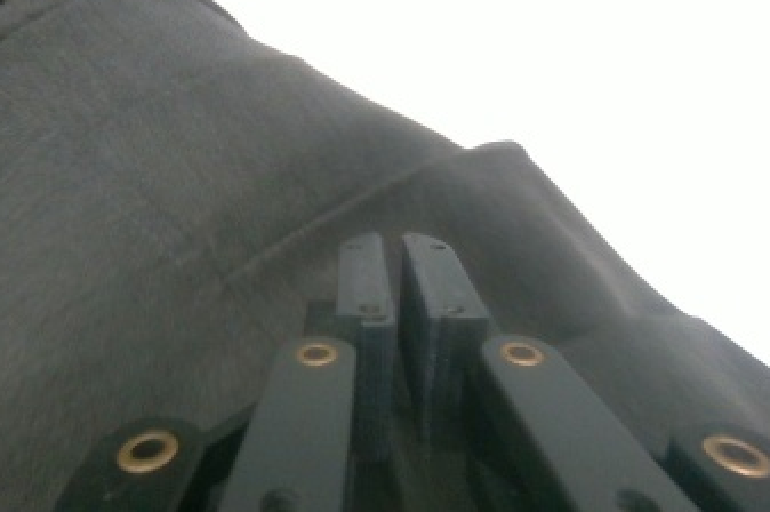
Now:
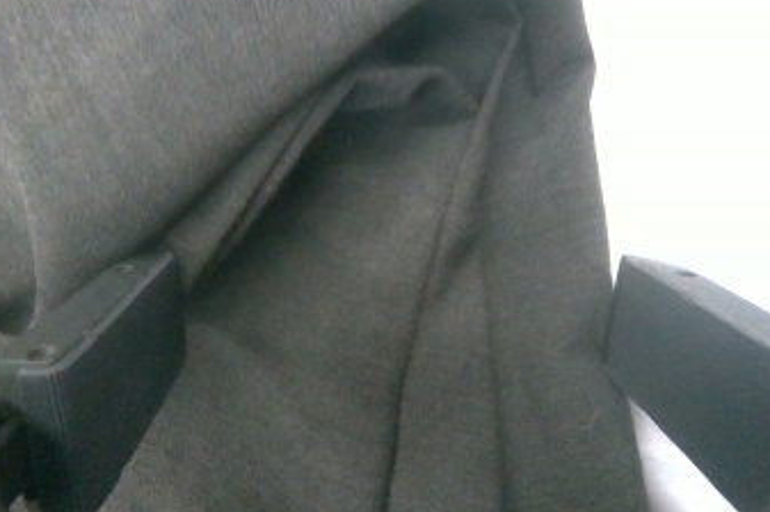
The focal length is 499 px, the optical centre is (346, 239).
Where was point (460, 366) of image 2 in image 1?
out of view
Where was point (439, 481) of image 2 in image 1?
out of view
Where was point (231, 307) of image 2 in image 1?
out of view
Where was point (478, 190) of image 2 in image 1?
out of view
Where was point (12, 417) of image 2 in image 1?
on the gripper
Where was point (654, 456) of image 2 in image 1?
out of view
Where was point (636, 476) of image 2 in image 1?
out of view
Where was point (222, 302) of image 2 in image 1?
out of view
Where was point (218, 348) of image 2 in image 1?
out of view
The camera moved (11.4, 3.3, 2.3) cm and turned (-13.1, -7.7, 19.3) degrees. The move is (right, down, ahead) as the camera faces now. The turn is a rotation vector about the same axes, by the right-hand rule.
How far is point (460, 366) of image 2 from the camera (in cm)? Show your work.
Same point in image 1: out of view, so can't triangulate
Depth ≈ 9.7 cm
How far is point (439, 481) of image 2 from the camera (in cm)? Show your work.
Same point in image 1: out of view, so can't triangulate
Depth ≈ 9.5 cm
